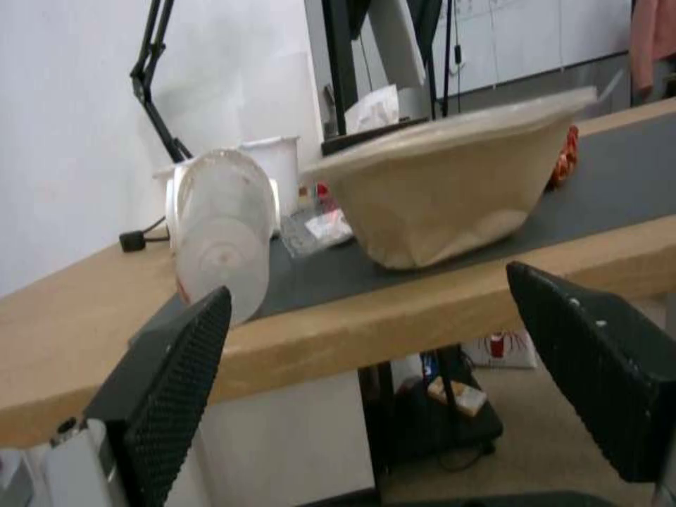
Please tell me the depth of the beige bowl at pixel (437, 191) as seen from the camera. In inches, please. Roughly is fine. 8 inches
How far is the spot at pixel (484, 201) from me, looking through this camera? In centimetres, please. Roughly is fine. 22 centimetres
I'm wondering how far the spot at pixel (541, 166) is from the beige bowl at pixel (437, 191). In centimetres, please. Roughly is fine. 7 centimetres
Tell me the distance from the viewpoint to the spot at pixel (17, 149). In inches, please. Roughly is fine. 31 inches
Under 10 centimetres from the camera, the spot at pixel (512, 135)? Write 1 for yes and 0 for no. 0
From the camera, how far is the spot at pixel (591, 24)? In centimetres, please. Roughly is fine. 246 centimetres
